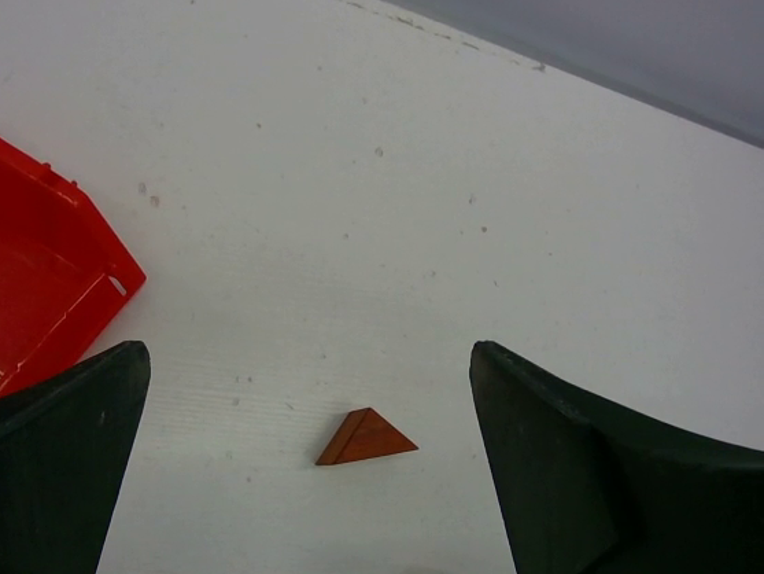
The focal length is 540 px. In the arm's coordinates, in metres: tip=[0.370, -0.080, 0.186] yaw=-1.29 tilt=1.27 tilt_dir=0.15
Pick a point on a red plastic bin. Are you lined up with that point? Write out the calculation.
Red plastic bin: at (10, 275)
Going straight down, the gripper lands at: (197, 450)
Offset right in the picture ≈ -0.113 m
Offset up in the picture ≈ 0.089 m
Picture right, in the arm's axes = (cos(yaw), sin(yaw)) = (cos(-1.29), sin(-1.29)) = (0.277, -0.961)
Picture up, in the arm's axes = (-sin(yaw), cos(yaw)) = (0.961, 0.277)
Move = offset right × picture right + offset up × picture up = -0.113 × (0.277, -0.961) + 0.089 × (0.961, 0.277) = (0.054, 0.133) m
Target = tip + move = (0.370, -0.080) + (0.054, 0.133) = (0.424, 0.053) m
Length of the move = √(0.054² + 0.133²) = 0.144 m
Lined up (within 0.02 m)? 0.144 ≥ 0.02, so no
